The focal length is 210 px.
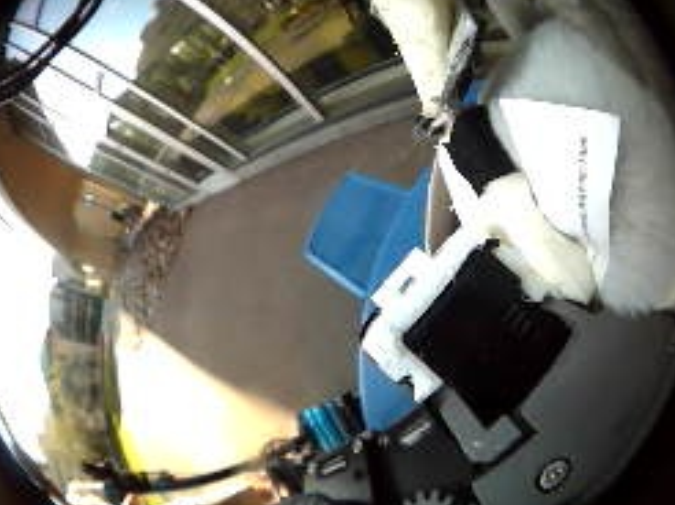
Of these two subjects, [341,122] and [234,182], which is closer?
[341,122]

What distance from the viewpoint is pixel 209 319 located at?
6.797ft

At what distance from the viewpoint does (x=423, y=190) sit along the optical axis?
1.429 ft

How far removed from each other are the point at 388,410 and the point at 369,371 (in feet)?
0.30

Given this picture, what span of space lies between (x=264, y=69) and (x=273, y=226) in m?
1.32

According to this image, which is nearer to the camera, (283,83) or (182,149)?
(283,83)

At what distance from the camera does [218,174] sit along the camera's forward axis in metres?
2.35

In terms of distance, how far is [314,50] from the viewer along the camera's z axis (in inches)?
40.12

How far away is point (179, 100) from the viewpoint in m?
1.27

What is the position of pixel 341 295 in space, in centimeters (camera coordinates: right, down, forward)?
(2.8, 27.3, 133.6)

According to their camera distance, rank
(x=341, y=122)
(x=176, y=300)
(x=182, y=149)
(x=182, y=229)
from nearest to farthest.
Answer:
(x=341, y=122), (x=182, y=149), (x=176, y=300), (x=182, y=229)

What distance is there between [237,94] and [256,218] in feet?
3.94

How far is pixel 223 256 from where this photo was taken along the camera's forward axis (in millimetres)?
2219

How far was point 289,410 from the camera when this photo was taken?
1.29 m

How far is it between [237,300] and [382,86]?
2.21 m

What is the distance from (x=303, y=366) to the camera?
52.89 inches

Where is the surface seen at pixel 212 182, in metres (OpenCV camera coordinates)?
(-1.768, -0.964, 2.549)

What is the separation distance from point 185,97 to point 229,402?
9.390 ft

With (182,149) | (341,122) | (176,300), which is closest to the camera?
(341,122)

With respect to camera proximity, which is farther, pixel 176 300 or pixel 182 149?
pixel 176 300

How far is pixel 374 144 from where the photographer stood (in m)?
1.48

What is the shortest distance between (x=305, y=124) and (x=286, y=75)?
46.5 cm

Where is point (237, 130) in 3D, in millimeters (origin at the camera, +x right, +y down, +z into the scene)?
(-1010, -1224, 1750)
